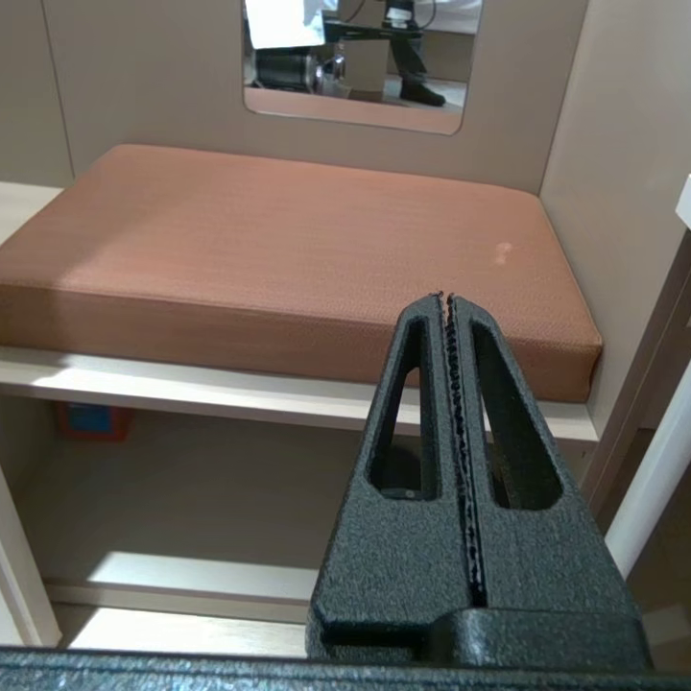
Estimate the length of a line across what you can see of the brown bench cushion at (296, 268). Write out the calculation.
Real size ≈ 66.6 cm
Edge pixels: (9, 238), (581, 298)
Size in the image = √((581 - 9)² + (298 - 238)²) = 575 px
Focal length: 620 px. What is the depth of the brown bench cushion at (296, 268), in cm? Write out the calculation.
Distance = focal length × real size / size in the image = 620 × 66.6 / 575 = 71.8 cm
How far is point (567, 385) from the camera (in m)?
0.701
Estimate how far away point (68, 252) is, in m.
0.679
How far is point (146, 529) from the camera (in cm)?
92.7
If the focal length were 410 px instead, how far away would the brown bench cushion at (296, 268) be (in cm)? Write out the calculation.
Distance = focal length × real size / size in the image = 410 × 66.6 / 575 = 47.5 cm
